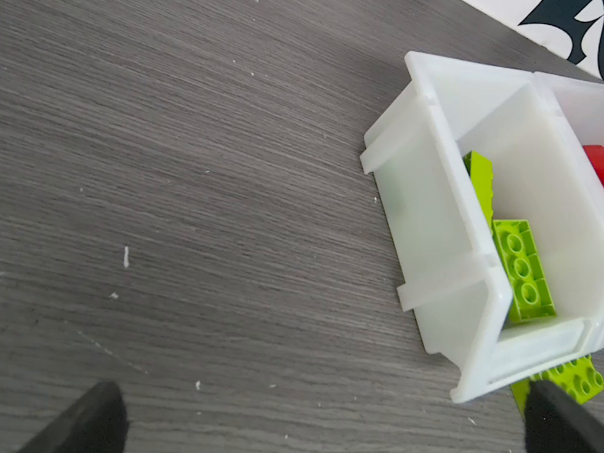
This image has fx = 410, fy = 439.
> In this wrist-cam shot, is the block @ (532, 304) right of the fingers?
yep
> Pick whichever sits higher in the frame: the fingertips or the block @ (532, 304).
The block @ (532, 304) is higher in the frame.
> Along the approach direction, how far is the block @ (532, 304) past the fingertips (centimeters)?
Approximately 14.5 cm.
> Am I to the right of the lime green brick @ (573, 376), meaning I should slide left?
nope
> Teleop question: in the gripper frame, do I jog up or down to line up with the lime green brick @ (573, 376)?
Shift down.
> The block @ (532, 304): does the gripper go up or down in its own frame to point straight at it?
Move down.
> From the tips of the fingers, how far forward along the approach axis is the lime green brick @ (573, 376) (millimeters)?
Close to 123 mm.
